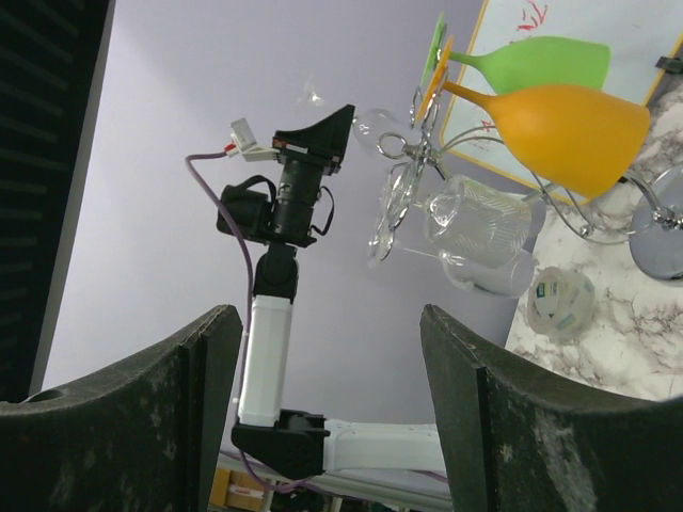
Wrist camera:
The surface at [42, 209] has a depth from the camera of 240.5 centimetres.
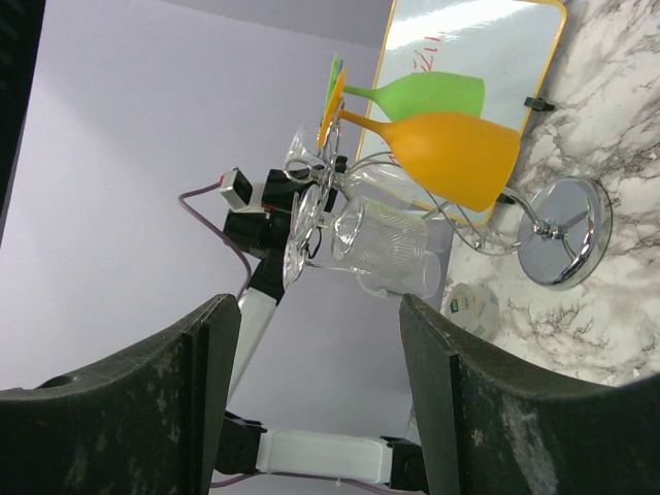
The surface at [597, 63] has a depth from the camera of 52.4 centimetres.
